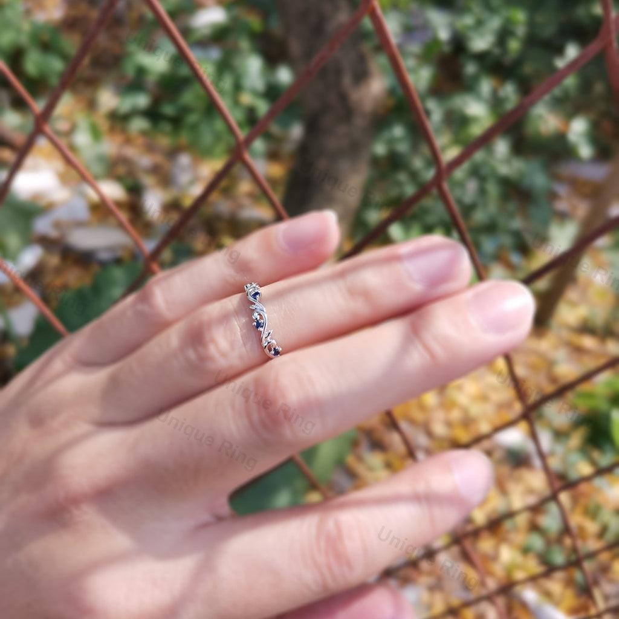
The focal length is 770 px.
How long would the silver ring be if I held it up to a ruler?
Measured along its longest side, the silver ring is about 0.018 meters.
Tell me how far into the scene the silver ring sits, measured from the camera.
Relative to the camera, the silver ring sits at a depth of 0.170 meters.
